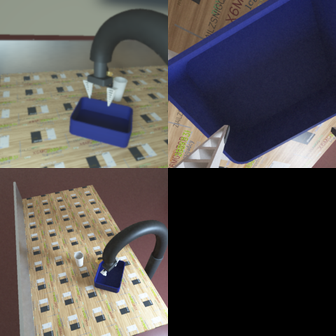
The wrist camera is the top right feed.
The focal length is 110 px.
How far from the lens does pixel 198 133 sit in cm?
21.9

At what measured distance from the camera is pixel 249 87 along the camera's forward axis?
198 mm

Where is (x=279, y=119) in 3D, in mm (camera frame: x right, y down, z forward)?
(54, 68, 209)

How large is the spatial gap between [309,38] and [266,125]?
0.573 ft

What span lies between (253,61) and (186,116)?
122 millimetres

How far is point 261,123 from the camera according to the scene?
0.223 m

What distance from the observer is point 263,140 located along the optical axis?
188mm

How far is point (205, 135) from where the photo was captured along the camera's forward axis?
14.3 cm

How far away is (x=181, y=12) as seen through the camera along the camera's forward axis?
151 mm

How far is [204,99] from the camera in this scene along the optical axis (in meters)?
0.180

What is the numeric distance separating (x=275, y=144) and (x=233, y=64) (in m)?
0.144

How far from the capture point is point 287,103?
0.222 metres

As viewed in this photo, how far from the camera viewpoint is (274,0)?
4.08 inches

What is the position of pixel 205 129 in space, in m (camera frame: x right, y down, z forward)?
(-0.060, 0.059, 0.143)

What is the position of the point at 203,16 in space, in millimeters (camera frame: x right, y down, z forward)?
(-67, -94, 156)
